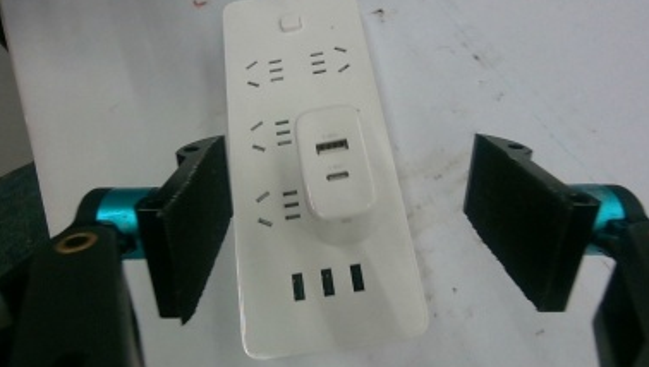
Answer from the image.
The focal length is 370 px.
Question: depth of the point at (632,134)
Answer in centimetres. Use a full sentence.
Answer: The camera's distance to the point at (632,134) comes out to 21.8 cm.

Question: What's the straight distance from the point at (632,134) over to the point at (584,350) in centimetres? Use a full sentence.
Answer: As the crow flies, the point at (632,134) to the point at (584,350) is 12.7 cm.

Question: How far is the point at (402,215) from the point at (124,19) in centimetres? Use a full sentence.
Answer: Measured point to point, the point at (402,215) and the point at (124,19) are 26.1 cm apart.

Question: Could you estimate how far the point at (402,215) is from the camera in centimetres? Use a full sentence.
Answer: The image puts the point at (402,215) at a depth of 18.3 cm.

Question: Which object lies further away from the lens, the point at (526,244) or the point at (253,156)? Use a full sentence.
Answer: Between the point at (526,244) and the point at (253,156), the one lying at greater depth is the point at (253,156).

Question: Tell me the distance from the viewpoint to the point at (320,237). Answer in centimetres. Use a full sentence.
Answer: The camera sees the point at (320,237) at a depth of 18.3 cm.

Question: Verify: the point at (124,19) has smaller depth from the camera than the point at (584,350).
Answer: no

